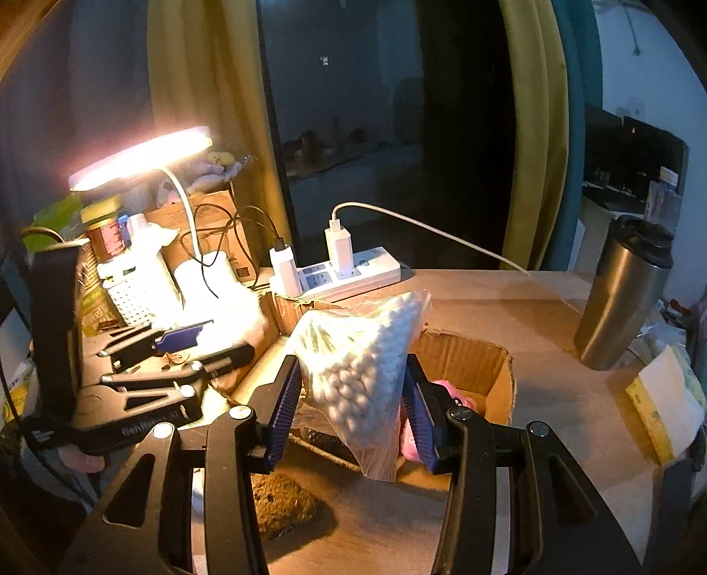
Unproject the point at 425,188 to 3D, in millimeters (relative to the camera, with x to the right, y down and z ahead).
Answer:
(227, -300, 751)

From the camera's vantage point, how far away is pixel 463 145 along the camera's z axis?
0.68 meters

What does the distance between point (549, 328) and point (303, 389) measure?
32.3 cm

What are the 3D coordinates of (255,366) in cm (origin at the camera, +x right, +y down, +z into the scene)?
(-10.9, 9.0, 29.3)

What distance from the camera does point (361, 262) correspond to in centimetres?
41.1

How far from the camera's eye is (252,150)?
410 mm

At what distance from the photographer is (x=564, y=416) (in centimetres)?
18.5

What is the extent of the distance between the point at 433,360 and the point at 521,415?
0.11 meters

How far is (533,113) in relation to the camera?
1.622 feet

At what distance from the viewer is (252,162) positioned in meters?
0.42

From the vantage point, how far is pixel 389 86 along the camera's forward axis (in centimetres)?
57.9

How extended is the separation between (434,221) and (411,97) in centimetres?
38.8

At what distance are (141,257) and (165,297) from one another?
2.82 inches

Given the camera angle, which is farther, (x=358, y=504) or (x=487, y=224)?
(x=487, y=224)

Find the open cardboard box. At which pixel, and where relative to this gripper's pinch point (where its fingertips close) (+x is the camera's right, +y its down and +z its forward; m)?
(482,358), offset (0.114, 0.024, 0.082)

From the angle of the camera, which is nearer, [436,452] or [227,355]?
[436,452]

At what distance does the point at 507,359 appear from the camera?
0.614 ft

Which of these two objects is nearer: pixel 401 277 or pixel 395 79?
pixel 401 277
